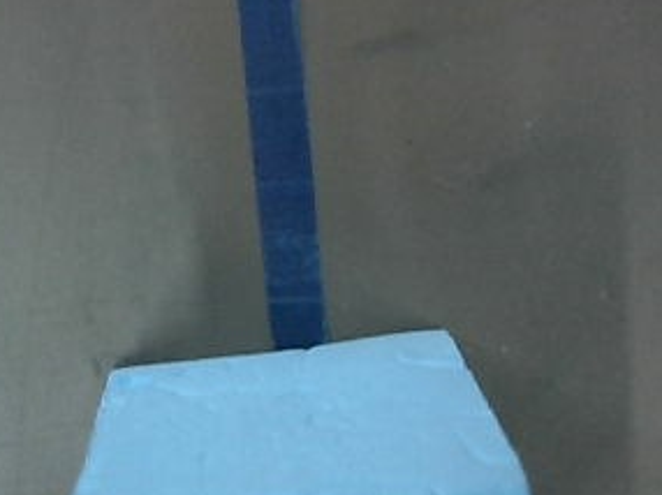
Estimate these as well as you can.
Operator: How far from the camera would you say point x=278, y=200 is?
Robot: The depth is 18.4 centimetres.
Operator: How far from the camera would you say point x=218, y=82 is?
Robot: The depth is 17.8 centimetres.
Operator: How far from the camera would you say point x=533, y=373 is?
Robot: The depth is 19.6 centimetres.
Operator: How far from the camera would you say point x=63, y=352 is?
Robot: The depth is 18.8 centimetres.
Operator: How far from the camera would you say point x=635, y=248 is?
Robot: The depth is 19.1 centimetres.
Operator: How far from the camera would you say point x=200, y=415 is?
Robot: The depth is 16.2 centimetres.
